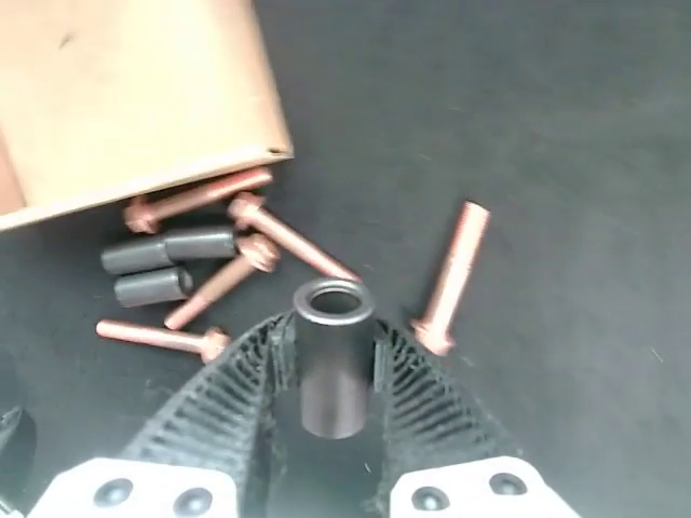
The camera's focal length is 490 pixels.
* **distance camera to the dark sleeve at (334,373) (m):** 0.122
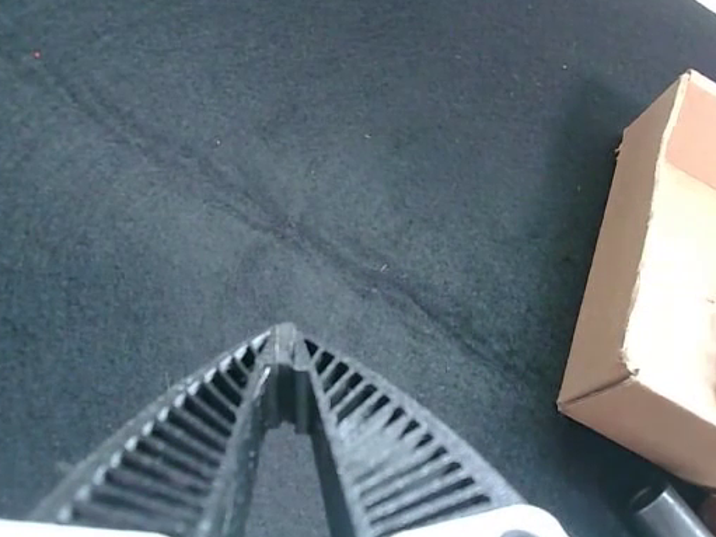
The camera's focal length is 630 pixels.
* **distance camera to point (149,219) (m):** 0.293
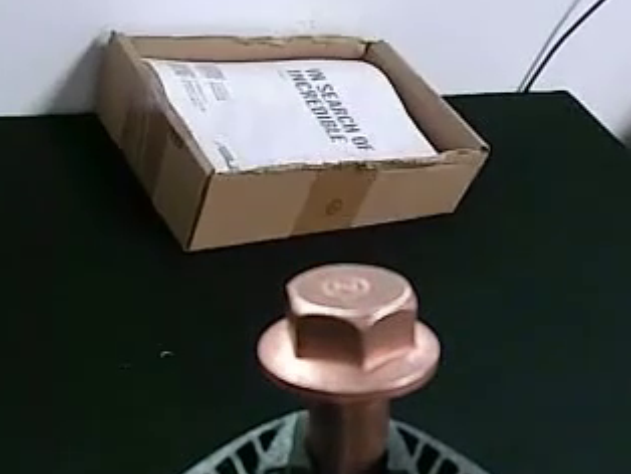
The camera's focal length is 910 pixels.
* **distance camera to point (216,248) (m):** 0.593
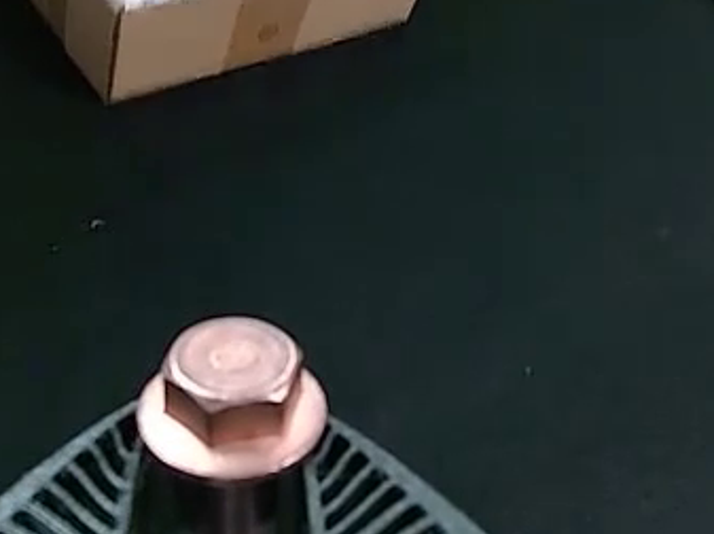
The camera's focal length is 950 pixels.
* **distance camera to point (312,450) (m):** 0.115
